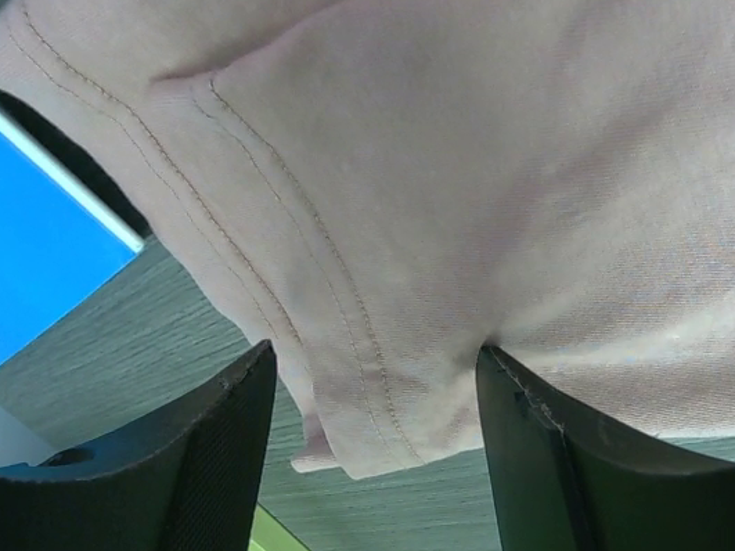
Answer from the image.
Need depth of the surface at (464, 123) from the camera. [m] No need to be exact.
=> 0.12 meters
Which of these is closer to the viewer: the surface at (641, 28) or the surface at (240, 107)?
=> The surface at (641, 28)
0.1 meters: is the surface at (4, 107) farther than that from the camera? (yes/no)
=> Yes
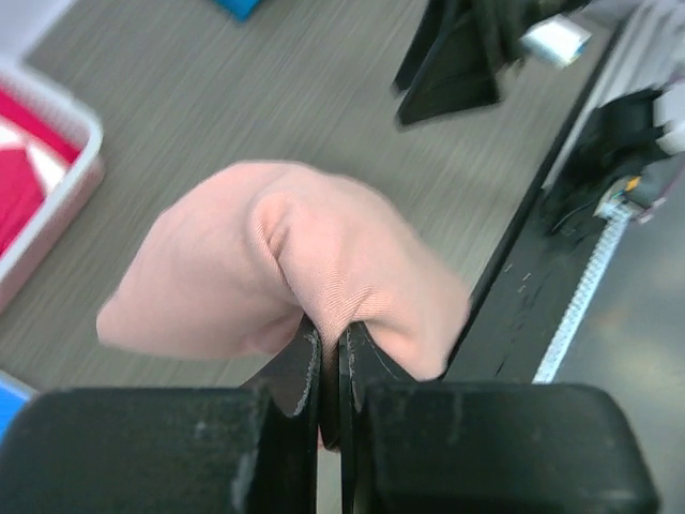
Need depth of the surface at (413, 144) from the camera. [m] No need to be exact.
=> 0.60 meters
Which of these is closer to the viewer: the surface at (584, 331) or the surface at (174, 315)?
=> The surface at (174, 315)
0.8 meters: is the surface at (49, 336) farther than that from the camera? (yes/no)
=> No
